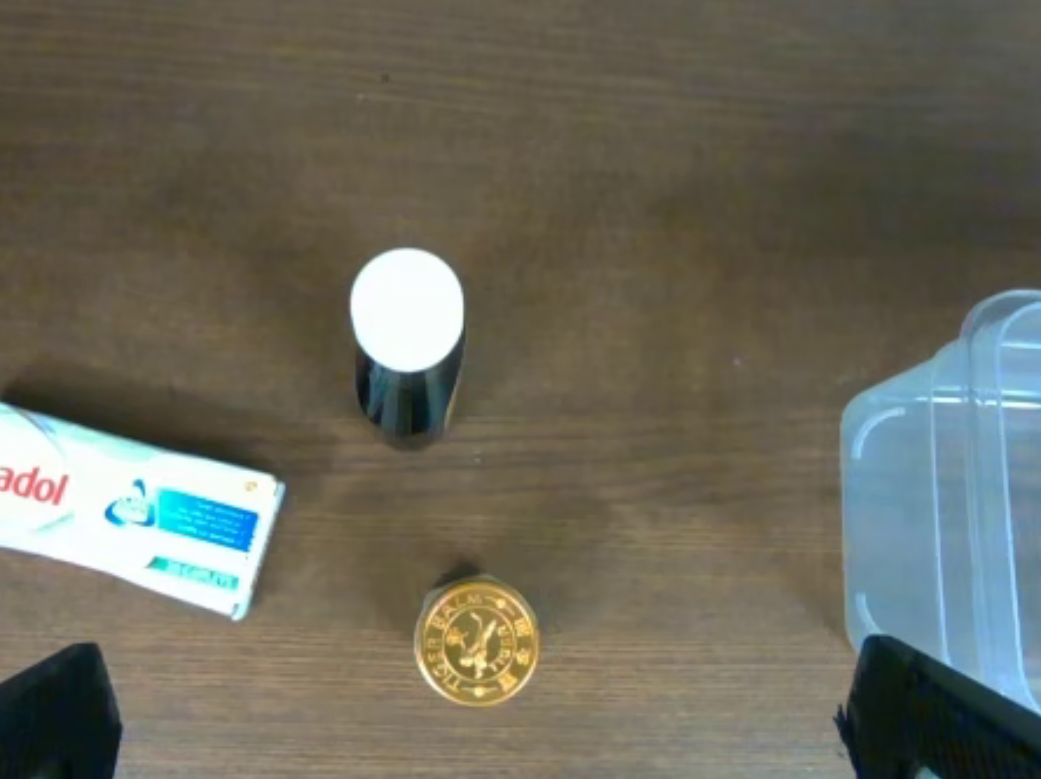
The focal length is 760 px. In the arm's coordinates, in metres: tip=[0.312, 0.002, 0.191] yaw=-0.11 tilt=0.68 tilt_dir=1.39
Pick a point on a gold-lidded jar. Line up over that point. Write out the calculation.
Gold-lidded jar: at (476, 639)
Where the gripper would land: (456, 620)
Offset right in the picture ≈ 0.006 m
Offset up in the picture ≈ -0.006 m
Picture right, in the arm's axes = (cos(yaw), sin(yaw)) = (cos(-0.11), sin(-0.11)) = (0.994, -0.110)
Picture up, in the arm's axes = (-sin(yaw), cos(yaw)) = (0.110, 0.994)
Move = offset right × picture right + offset up × picture up = 0.006 × (0.994, -0.110) + (-0.006) × (0.110, 0.994) = (0.005, -0.007) m
New position = tip + move = (0.312, 0.002) + (0.005, -0.007) = (0.317, -0.005) m
Distance to move = √(0.005² + (-0.007)²) = 0.009 m
Lined up to begin with (within 0.02 m)? 0.009 < 0.02, so yes
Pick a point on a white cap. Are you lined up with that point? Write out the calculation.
White cap: at (410, 342)
Where the gripper would land: (456, 620)
Offset right in the picture ≈ -0.015 m
Offset up in the picture ≈ 0.074 m
Picture right, in the arm's axes = (cos(yaw), sin(yaw)) = (cos(-0.11), sin(-0.11)) = (0.994, -0.110)
Picture up, in the arm's axes = (-sin(yaw), cos(yaw)) = (0.110, 0.994)
Move = offset right × picture right + offset up × picture up = -0.015 × (0.994, -0.110) + 0.074 × (0.110, 0.994) = (-0.007, 0.075) m
New position = tip + move = (0.312, 0.002) + (-0.007, 0.075) = (0.305, 0.077) m
Distance to move = √((-0.007)² + 0.075²) = 0.075 m
Lined up (within 0.02 m)? 0.075 ≥ 0.02, so no
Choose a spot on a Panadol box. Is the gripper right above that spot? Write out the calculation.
Panadol box: at (90, 499)
Where the gripper would land: (456, 620)
Offset right in the picture ≈ -0.127 m
Offset up in the picture ≈ 0.037 m
Picture right, in the arm's axes = (cos(yaw), sin(yaw)) = (cos(-0.11), sin(-0.11)) = (0.994, -0.110)
Picture up, in the arm's axes = (-sin(yaw), cos(yaw)) = (0.110, 0.994)
Move = offset right × picture right + offset up × picture up = -0.127 × (0.994, -0.110) + 0.037 × (0.110, 0.994) = (-0.122, 0.051) m
New position = tip + move = (0.312, 0.002) + (-0.122, 0.051) = (0.190, 0.053) m
Distance to move = √((-0.122)² + 0.051²) = 0.132 m
Lined up (within 0.02 m)? 0.132 ≥ 0.02, so no
